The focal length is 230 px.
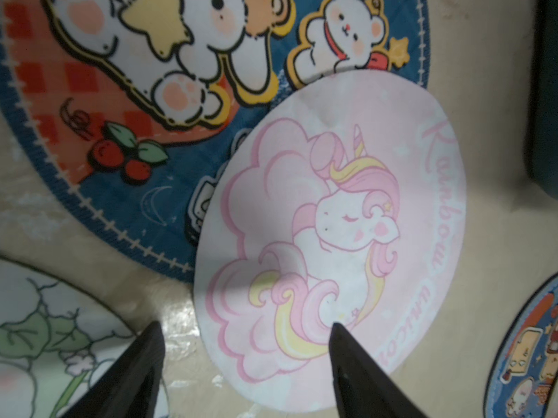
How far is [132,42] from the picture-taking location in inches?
2.85

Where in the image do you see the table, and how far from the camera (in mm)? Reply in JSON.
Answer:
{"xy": [167, 296], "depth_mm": 96}

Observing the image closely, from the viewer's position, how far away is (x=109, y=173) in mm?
77

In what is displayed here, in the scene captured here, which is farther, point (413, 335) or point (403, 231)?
point (413, 335)

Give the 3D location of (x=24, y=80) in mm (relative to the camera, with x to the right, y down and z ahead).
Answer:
(-78, -37, 63)

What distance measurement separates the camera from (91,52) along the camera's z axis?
0.069m

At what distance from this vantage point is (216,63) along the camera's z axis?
3.34 inches

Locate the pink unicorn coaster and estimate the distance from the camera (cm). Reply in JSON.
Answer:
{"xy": [327, 235], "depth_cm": 12.2}

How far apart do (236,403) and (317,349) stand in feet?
0.167

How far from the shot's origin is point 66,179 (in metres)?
0.072

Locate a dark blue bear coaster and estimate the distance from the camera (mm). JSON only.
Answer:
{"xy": [145, 119], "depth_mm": 79}

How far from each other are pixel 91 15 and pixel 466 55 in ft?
0.596

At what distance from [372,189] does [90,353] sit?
145 millimetres

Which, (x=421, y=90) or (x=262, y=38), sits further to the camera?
(x=421, y=90)

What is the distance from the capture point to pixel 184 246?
9.3 centimetres

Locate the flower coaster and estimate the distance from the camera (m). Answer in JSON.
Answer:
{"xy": [1, 318], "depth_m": 0.072}

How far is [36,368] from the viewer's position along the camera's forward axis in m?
0.079

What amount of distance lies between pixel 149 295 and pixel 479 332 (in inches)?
10.01

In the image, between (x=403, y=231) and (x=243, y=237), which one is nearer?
(x=243, y=237)

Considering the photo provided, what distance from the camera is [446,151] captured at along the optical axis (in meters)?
0.149

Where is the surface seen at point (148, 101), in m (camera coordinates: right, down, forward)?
(-0.046, -0.036, 0.078)
